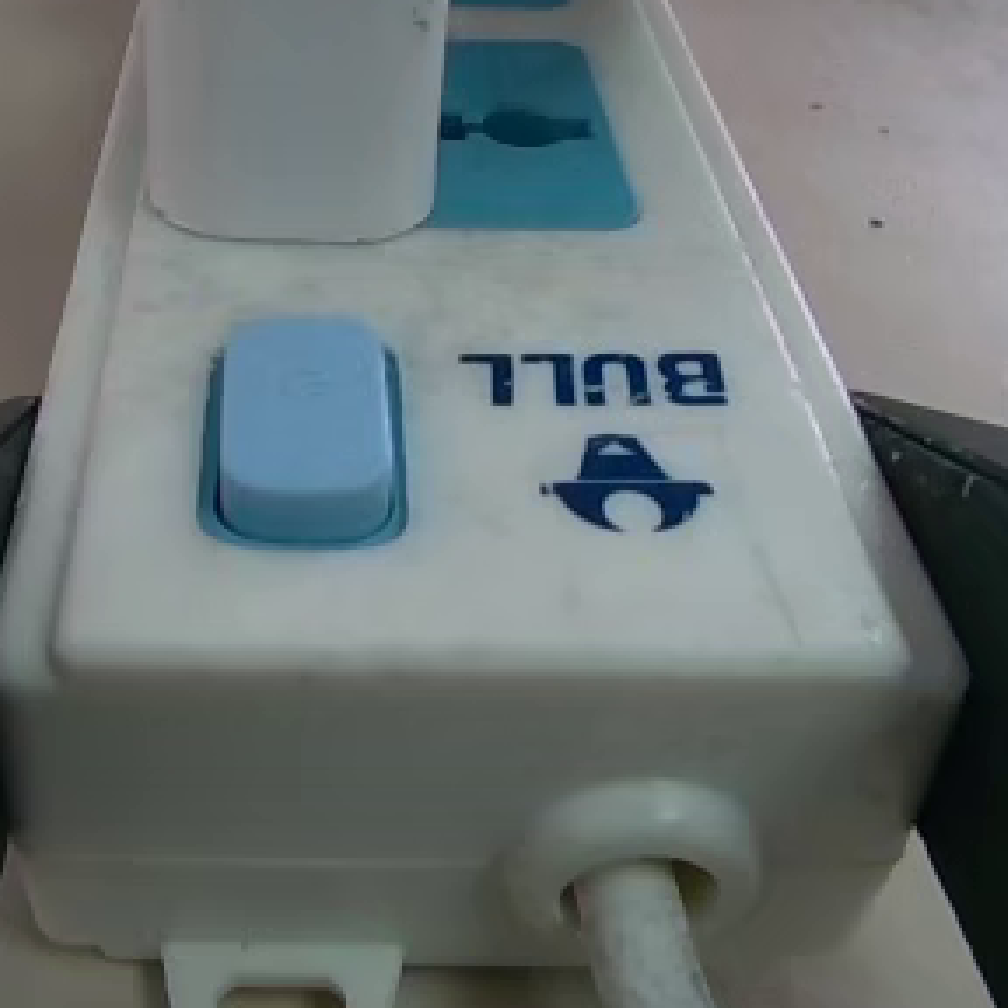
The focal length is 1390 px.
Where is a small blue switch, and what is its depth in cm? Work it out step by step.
Location: (306, 393)
Endpoints: (215, 430), (397, 430)
Apparent span = 397 - 215 = 182 px
Physical span ≈ 1.1 cm
Distance from the camera = focal length * physical span / apparent span = 1390 * 1.1 / 182 = 8.4 cm
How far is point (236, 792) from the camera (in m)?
0.084
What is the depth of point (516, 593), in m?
0.081
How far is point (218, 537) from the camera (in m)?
0.084
